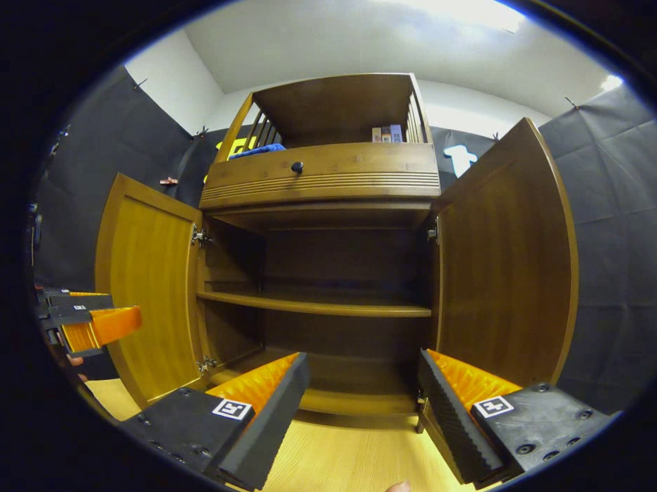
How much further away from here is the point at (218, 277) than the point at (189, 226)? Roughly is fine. about 11 cm
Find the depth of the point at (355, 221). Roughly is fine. about 58 cm
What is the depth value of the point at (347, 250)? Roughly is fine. about 79 cm
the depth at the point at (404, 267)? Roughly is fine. about 74 cm
